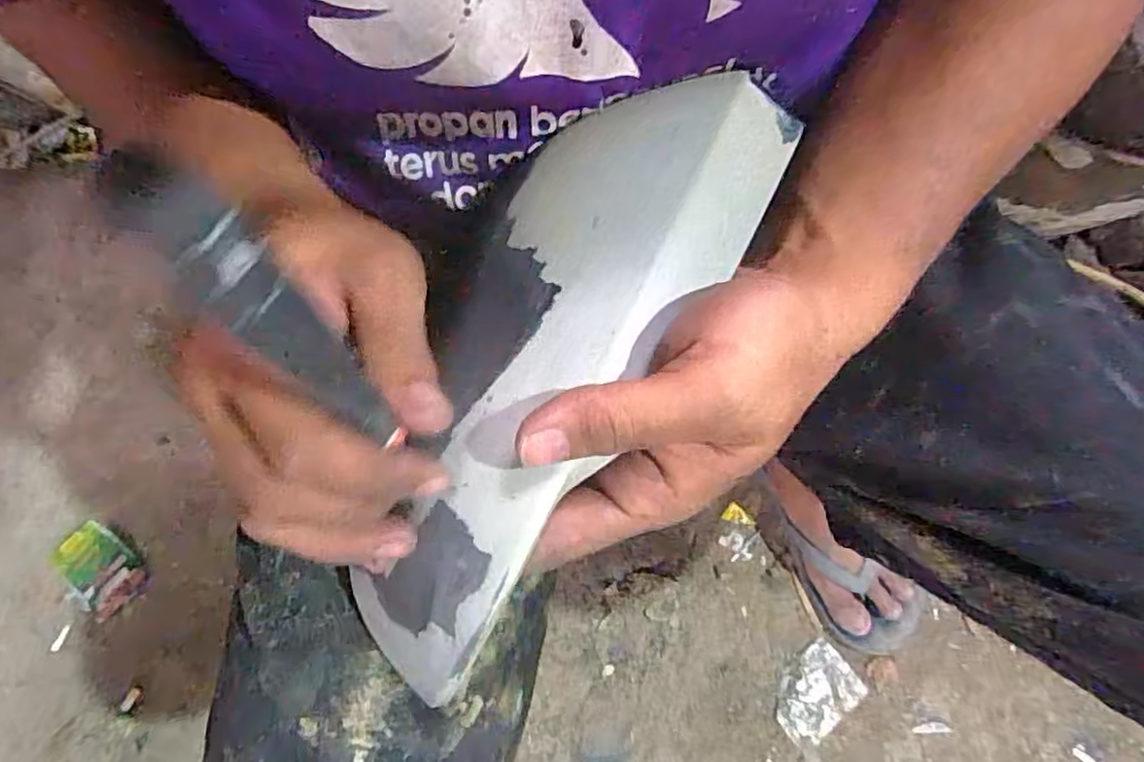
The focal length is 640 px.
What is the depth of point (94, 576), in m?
0.704
